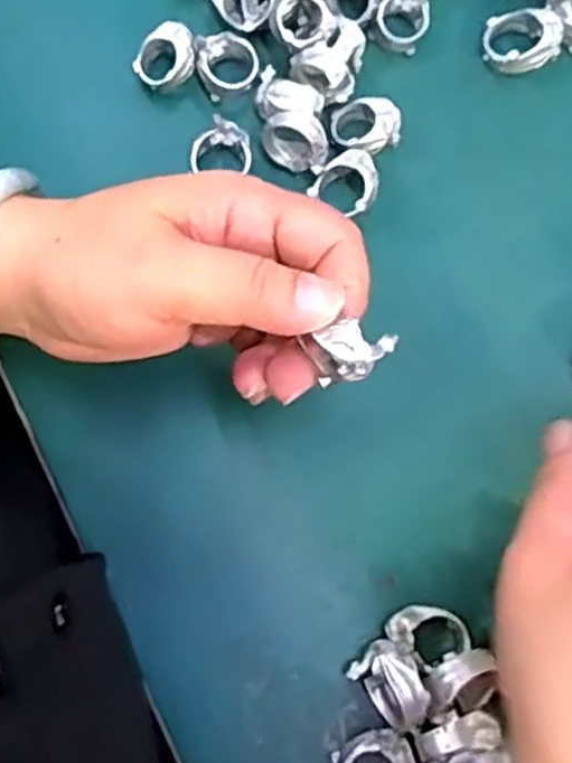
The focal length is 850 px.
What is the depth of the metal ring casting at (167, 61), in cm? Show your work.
Edges: (164, 21), (164, 93)
Real span ≈ 3.1 cm
Span in pixels = 93 - 21 = 72 px
Depth = focal length · real span / span in pixels = 850 · 3.1 / 72 = 36.6 cm
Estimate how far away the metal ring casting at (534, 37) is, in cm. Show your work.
Edges: (482, 40), (563, 40)
Real span ≈ 3.5 cm
Span in pixels = 563 - 482 = 81 px
Depth = focal length · real span / span in pixels = 850 · 3.5 / 81 = 36.7 cm
